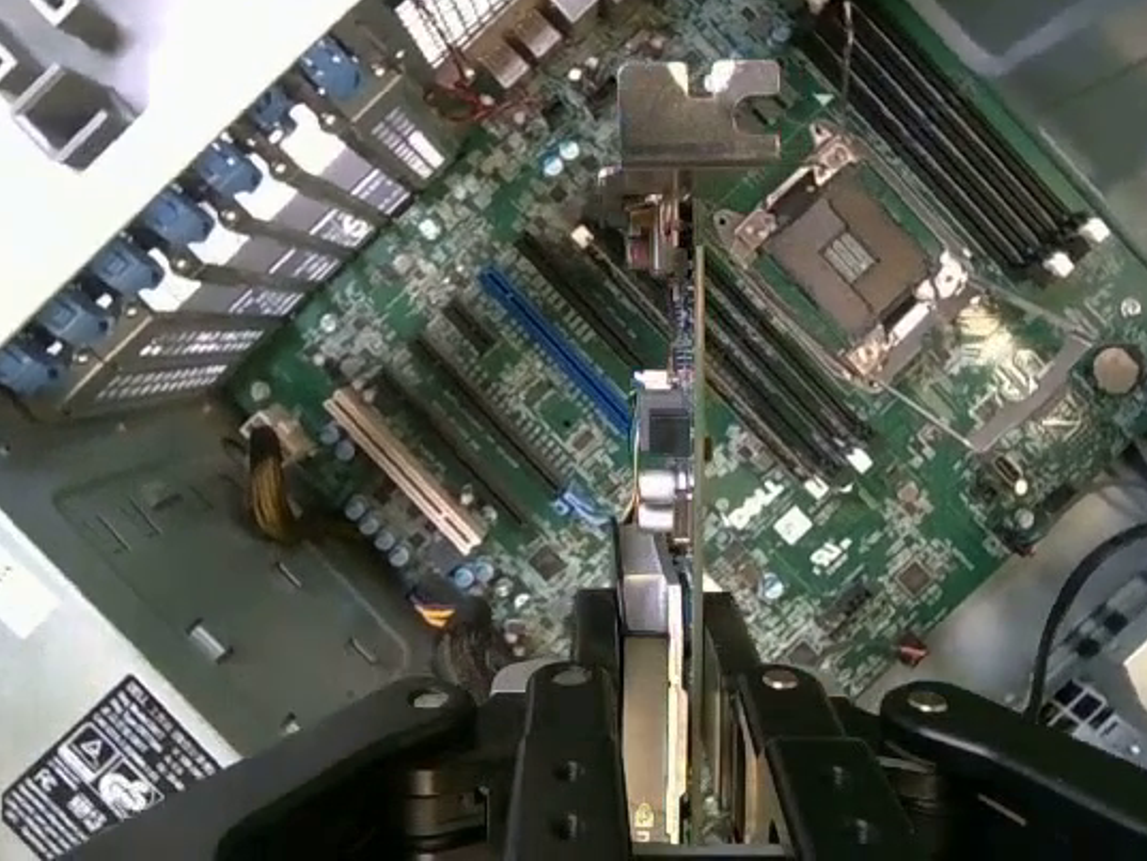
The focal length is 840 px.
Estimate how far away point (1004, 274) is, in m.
0.353
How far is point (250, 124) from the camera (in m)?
0.240
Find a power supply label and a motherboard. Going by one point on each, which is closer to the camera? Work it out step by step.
Power supply label: at (127, 755), depth ~ 21.2 cm
Motherboard: at (943, 347), depth ~ 35.4 cm
Comparison: 21.2 < 35.4
Closer: power supply label
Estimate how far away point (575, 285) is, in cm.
34.7
